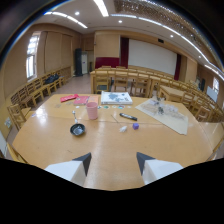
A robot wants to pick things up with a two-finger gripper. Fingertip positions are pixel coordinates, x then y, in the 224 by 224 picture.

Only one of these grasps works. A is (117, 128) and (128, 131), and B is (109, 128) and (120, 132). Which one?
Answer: A

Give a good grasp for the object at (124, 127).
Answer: [[118, 130], [127, 129]]

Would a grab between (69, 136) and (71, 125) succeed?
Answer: No

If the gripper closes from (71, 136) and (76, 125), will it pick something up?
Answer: Yes

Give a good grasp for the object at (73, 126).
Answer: [[78, 130], [87, 134]]

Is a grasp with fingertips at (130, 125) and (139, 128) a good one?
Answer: Yes

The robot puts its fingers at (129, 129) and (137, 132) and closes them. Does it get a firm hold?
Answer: No

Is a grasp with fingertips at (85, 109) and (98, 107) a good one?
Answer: Yes

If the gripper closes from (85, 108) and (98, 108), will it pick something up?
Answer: Yes

